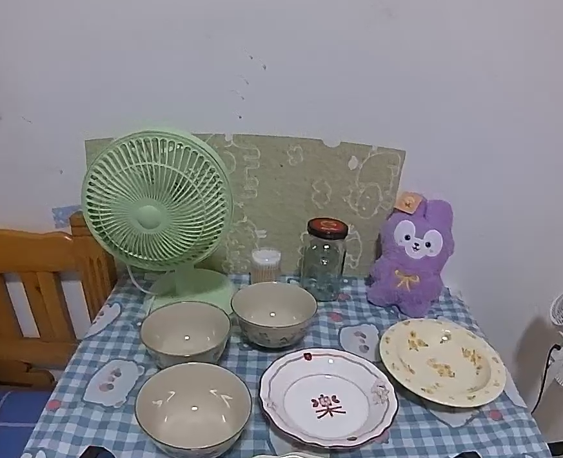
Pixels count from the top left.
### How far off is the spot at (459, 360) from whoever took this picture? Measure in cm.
56.6 cm

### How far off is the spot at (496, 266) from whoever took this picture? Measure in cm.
79.9 cm

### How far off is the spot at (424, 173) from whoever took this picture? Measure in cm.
72.7 cm

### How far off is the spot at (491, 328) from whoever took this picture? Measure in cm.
86.4 cm

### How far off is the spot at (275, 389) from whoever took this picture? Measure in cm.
47.3 cm

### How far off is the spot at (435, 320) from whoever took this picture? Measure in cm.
62.8 cm

